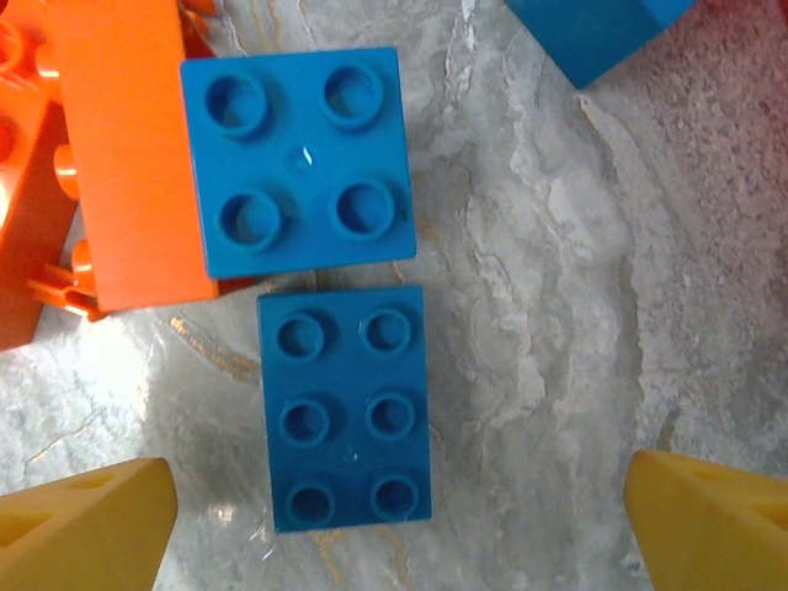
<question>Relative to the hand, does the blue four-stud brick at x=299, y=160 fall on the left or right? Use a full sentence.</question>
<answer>To reach the blue four-stud brick at x=299, y=160, the hand has to go left.</answer>
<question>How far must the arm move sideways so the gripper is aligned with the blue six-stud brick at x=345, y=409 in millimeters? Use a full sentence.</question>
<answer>The TCP must translate sideways to align with the blue six-stud brick at x=345, y=409, by 11 millimeters to the left.</answer>
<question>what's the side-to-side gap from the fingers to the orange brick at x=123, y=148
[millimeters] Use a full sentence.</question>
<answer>The side-to-side move that centers the gripper on the orange brick at x=123, y=148 is 43 millimeters to the left.</answer>
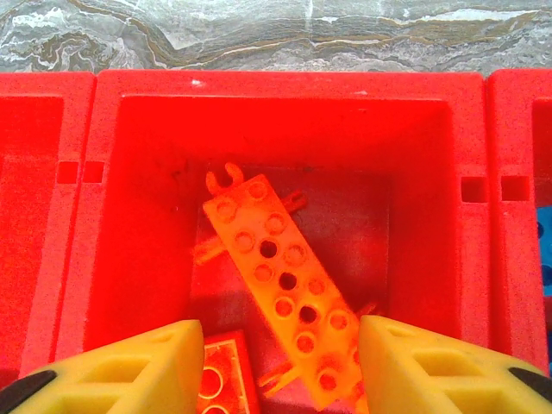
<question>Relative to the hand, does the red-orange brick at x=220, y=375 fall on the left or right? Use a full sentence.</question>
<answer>To reach the red-orange brick at x=220, y=375, the hand has to go left.</answer>
